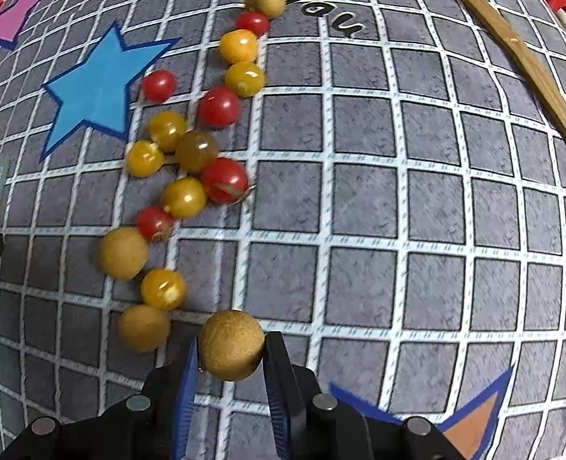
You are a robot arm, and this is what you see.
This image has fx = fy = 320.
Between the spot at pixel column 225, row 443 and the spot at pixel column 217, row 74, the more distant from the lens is the spot at pixel column 217, row 74.
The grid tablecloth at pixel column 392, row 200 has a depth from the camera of 14.8 cm.
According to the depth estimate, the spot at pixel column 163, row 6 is 19.5 cm from the camera.
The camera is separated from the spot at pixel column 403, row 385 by 13.1 cm.
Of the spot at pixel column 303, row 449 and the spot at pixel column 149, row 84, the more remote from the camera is the spot at pixel column 149, row 84.
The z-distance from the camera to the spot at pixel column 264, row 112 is 16.4 cm.
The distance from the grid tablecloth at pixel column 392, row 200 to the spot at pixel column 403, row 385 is 8.8 cm.
